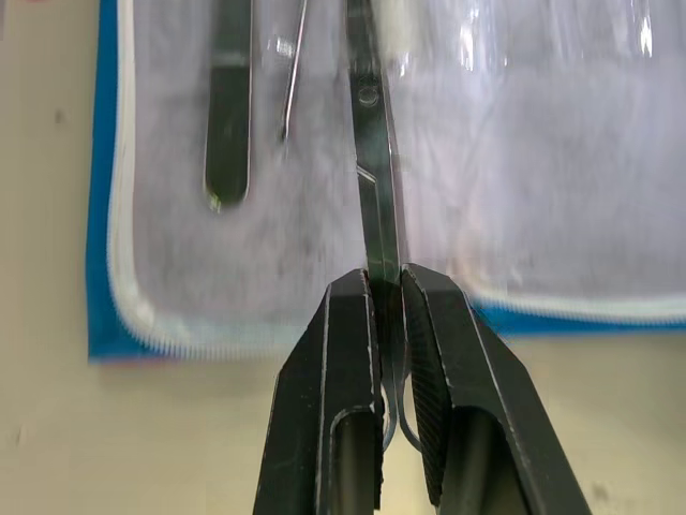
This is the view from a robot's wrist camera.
[request] what is distance of point 375,193 to the camera
A: 16 centimetres B: 8 centimetres C: 11 centimetres D: 23 centimetres
[reply] C
[request] Point 187,328 and point 375,193: distance?
A: 6 centimetres B: 13 centimetres
[reply] A
[request] In this picture, how far from the camera is point 182,215?
A: 11 centimetres B: 16 centimetres
[reply] A
[request] Range to point 187,328?
A: 4 centimetres B: 6 centimetres C: 11 centimetres
[reply] C
[request] how far point 86,333 from point 661,129
A: 33 centimetres B: 17 centimetres C: 5 centimetres D: 9 centimetres
[reply] B
[request] Could you estimate how far point 532,104 is from the camera?
A: 22 centimetres B: 12 centimetres C: 7 centimetres
[reply] B
[request] please estimate depth for point 86,333
A: 6 centimetres B: 11 centimetres
[reply] B
